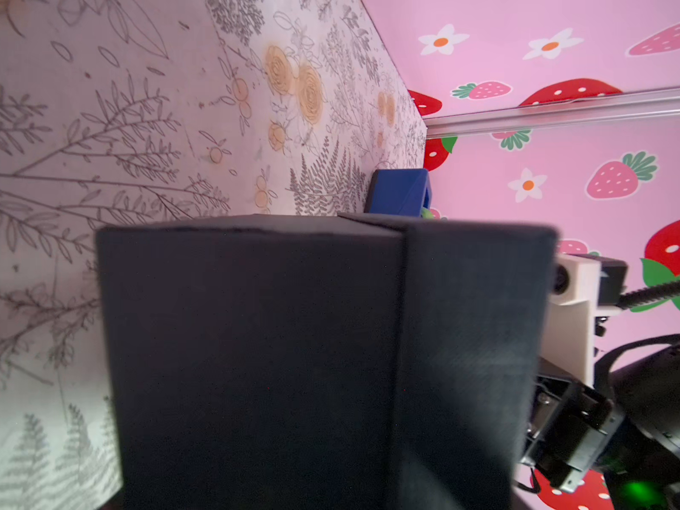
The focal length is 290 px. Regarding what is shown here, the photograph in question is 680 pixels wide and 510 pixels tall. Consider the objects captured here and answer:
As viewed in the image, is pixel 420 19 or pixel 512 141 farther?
pixel 512 141

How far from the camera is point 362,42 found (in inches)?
12.40

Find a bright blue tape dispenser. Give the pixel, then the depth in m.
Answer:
(398, 189), 0.357 m

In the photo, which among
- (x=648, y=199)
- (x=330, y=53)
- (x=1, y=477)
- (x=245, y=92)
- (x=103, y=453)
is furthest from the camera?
(x=648, y=199)

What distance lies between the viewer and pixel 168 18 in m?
0.13

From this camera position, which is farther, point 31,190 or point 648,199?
point 648,199

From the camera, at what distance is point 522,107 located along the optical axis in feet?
2.00

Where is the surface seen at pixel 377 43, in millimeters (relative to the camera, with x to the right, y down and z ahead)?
(42, -232, 350)

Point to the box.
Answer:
[272, 353]

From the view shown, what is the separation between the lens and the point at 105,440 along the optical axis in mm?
116

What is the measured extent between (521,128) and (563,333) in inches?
21.30

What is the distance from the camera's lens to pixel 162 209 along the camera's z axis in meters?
0.13

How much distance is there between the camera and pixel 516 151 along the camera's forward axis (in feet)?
2.10

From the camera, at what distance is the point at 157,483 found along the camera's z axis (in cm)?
5.2

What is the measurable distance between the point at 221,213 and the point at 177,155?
0.123ft

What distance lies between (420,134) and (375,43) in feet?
0.94

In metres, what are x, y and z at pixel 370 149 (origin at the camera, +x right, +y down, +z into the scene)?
(0.036, -0.121, 0.366)

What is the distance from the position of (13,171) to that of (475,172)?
726 mm

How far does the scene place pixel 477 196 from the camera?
2.197ft
